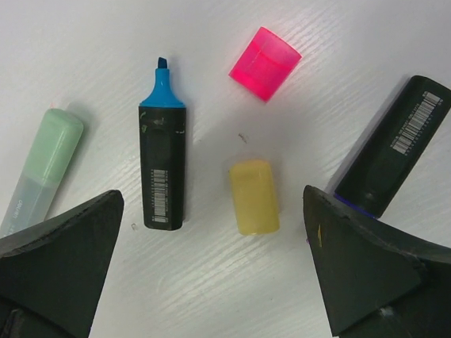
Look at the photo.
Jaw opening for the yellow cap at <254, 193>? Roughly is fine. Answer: 0.02 m
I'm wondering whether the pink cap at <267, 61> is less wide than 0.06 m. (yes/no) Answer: yes
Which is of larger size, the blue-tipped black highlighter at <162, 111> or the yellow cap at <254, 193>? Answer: the blue-tipped black highlighter
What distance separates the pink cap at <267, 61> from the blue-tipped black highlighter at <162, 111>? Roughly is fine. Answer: 0.06 m
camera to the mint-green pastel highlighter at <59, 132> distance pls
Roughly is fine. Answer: 0.18 m
